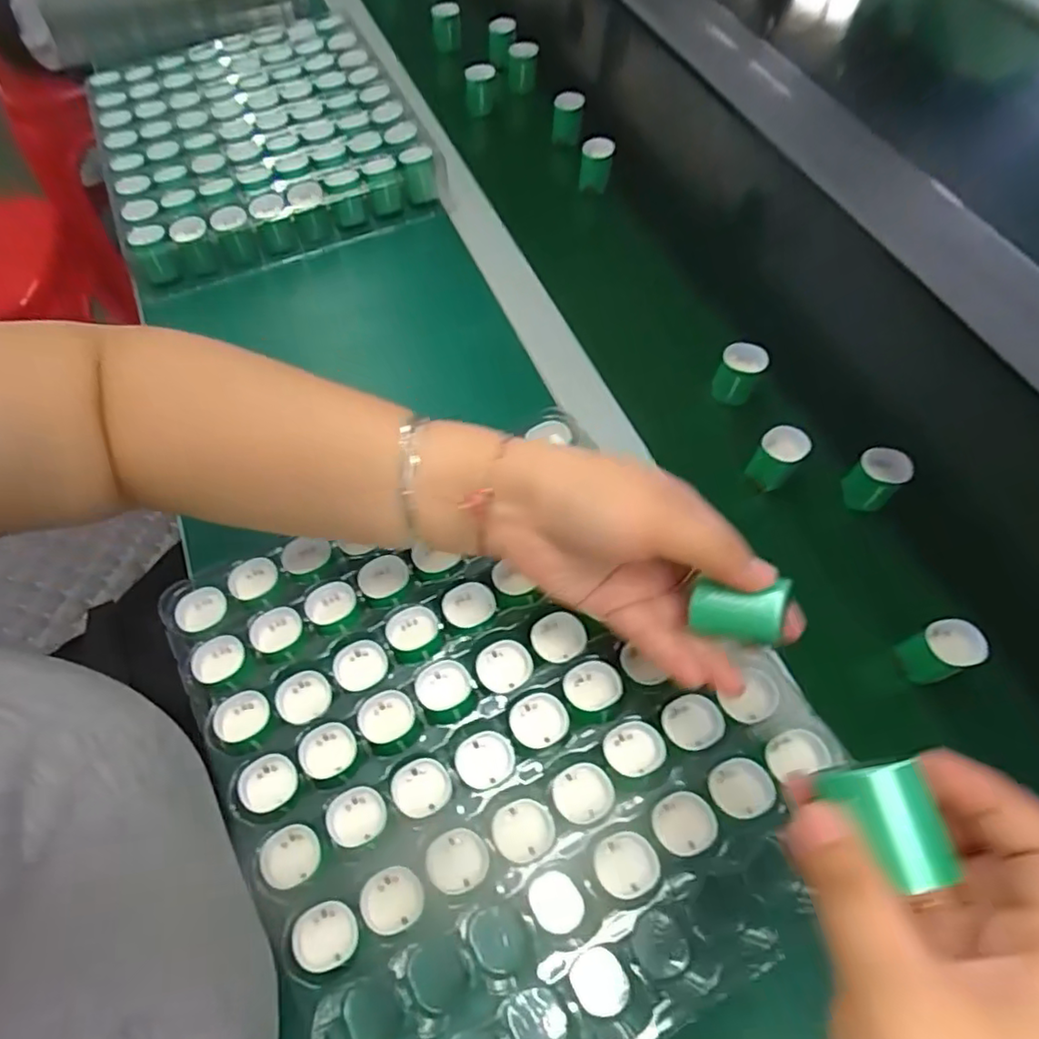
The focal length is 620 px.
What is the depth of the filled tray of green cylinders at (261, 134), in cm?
61.7
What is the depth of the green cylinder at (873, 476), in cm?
42.5
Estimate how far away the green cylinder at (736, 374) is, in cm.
46.8
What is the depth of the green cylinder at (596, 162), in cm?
58.9
